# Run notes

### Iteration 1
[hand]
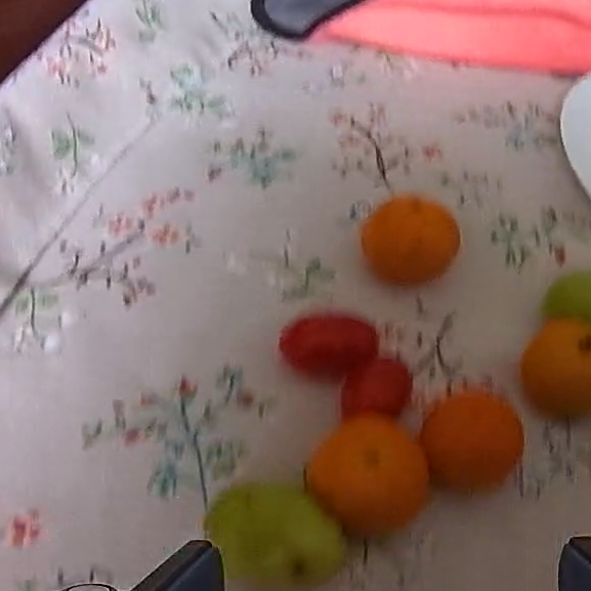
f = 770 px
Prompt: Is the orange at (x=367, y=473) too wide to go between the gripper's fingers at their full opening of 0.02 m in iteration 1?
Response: yep

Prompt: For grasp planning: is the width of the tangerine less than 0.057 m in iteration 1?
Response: yep


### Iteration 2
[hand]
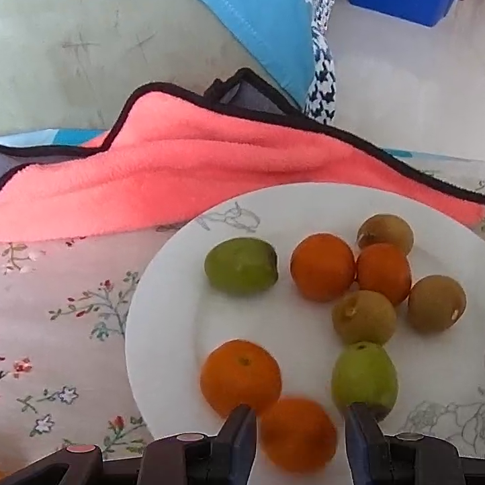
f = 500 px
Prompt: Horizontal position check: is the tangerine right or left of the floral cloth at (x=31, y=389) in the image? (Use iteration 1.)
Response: right

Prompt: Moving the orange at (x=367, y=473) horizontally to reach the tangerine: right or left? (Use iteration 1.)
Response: right

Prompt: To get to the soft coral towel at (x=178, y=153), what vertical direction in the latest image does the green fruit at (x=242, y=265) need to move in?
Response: up

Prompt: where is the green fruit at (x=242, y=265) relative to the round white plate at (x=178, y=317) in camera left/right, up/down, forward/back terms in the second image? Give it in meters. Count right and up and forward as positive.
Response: (+0.029, +0.024, +0.006)

